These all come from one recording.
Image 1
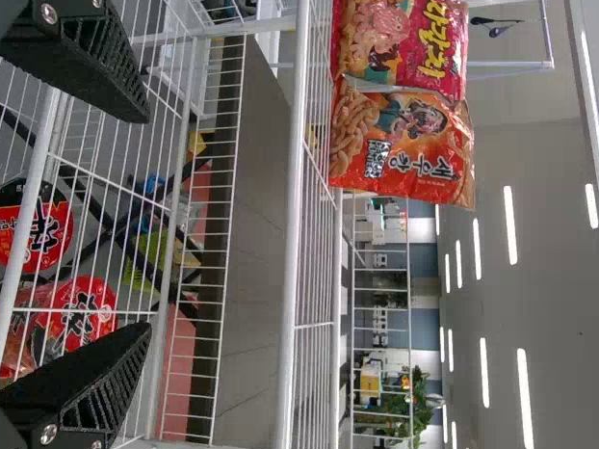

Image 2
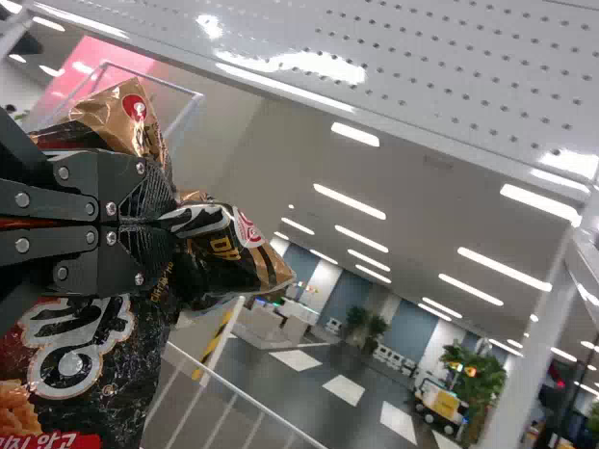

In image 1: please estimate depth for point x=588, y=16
541 mm.
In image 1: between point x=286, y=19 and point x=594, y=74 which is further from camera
Point x=286, y=19.
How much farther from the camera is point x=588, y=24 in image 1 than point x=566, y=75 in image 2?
229 mm.
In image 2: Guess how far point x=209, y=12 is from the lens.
421 mm.
